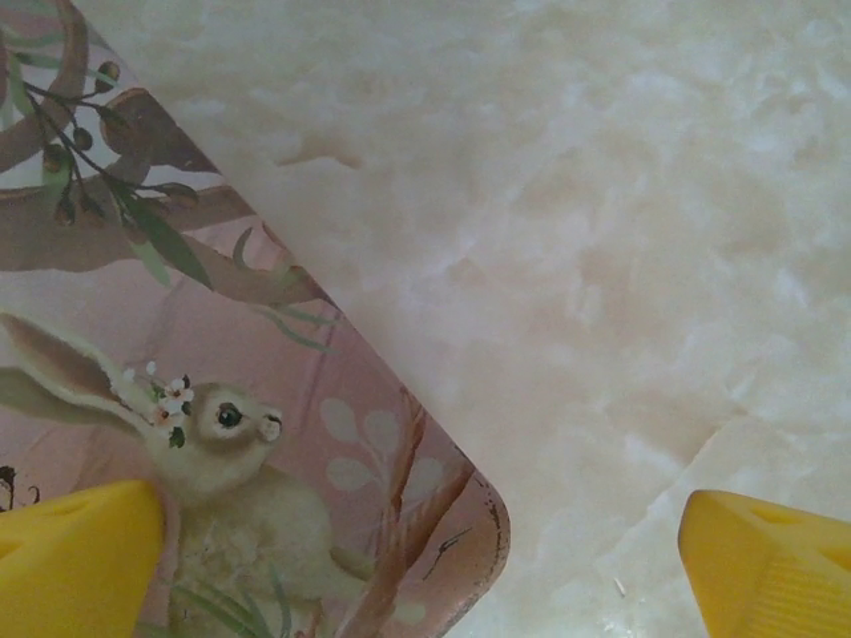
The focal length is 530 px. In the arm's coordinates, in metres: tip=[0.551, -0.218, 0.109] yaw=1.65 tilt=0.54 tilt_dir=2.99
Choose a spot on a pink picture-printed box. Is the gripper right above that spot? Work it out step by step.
Pink picture-printed box: at (176, 355)
Where the gripper would land: (420, 513)
Error right in the picture ≈ -0.044 m
Error up in the picture ≈ 0.029 m
Picture right, in the arm's axes = (cos(yaw), sin(yaw)) = (cos(1.65), sin(1.65)) = (-0.079, 0.997)
Picture up, in the arm's axes = (-sin(yaw), cos(yaw)) = (-0.997, -0.079)
Move = error right · picture right + error up · picture up = -0.044 · (-0.079, 0.997) + 0.029 · (-0.997, -0.079) = (-0.025, -0.046) m
New position = tip + move = (0.551, -0.218) + (-0.025, -0.046) = (0.526, -0.264) m
Distance to move = √((-0.025)² + (-0.046)²) = 0.052 m
Lined up (within 0.02 m)? 0.052 ≥ 0.02, so no
